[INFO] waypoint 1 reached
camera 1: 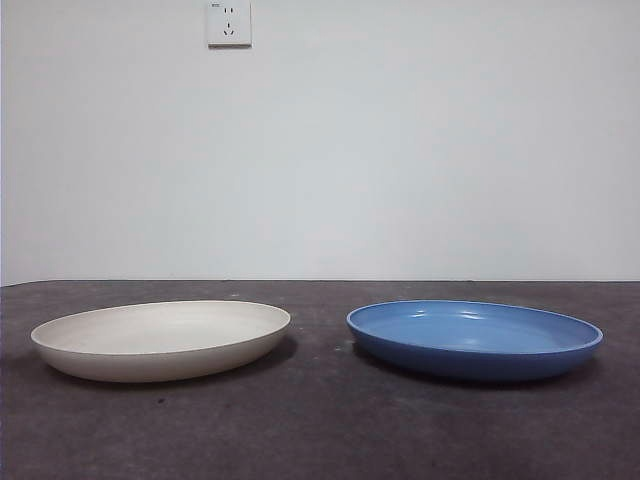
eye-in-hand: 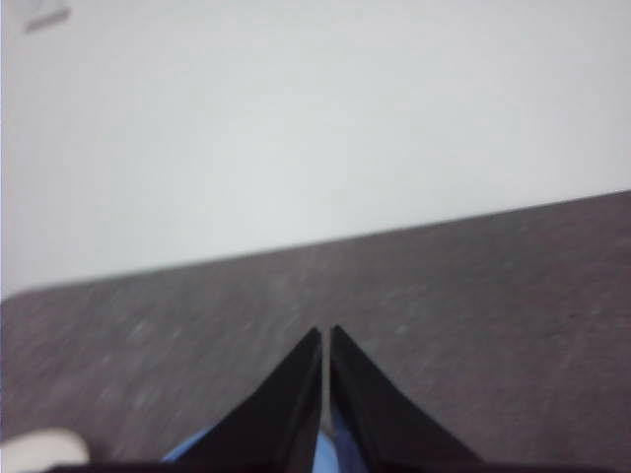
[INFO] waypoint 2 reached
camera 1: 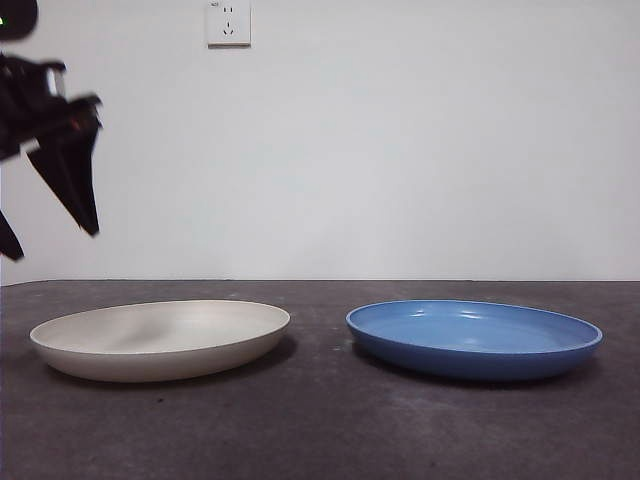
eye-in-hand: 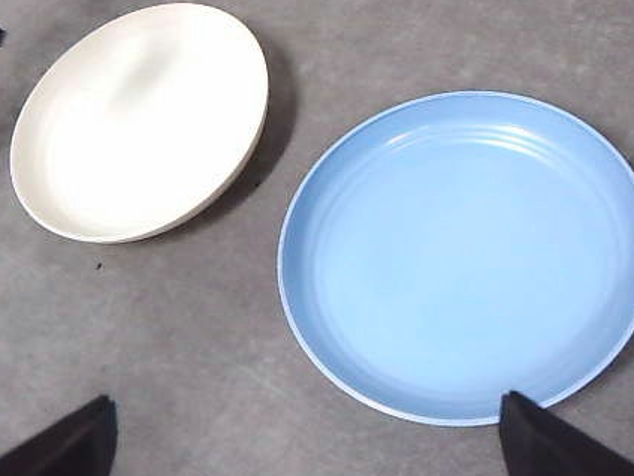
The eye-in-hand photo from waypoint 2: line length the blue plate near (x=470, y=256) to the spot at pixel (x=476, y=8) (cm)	19
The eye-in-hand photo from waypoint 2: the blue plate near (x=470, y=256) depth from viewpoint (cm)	38
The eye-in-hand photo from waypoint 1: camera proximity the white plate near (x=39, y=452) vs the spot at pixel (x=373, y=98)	white plate near (x=39, y=452)
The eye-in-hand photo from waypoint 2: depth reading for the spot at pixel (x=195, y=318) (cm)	42
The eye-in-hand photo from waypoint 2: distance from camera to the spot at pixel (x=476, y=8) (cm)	47
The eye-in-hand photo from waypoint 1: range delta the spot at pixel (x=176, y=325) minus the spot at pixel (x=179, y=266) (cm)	-20
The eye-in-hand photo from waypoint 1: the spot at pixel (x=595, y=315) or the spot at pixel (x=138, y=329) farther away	spot at pixel (x=138, y=329)
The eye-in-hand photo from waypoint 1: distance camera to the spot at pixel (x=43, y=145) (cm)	79
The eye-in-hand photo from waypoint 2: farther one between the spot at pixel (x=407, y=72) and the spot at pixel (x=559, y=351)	spot at pixel (x=407, y=72)
